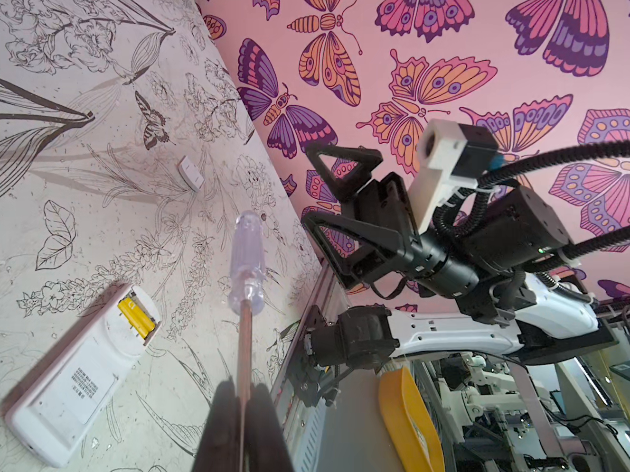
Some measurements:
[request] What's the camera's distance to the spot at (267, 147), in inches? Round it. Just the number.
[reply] 33
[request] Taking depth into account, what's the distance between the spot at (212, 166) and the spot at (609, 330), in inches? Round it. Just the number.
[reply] 24
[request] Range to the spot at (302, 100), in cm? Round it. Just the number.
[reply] 78
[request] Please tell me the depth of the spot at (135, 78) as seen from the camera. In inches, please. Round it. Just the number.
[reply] 16
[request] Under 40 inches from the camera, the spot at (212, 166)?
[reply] Yes.
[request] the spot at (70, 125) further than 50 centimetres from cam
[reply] No.
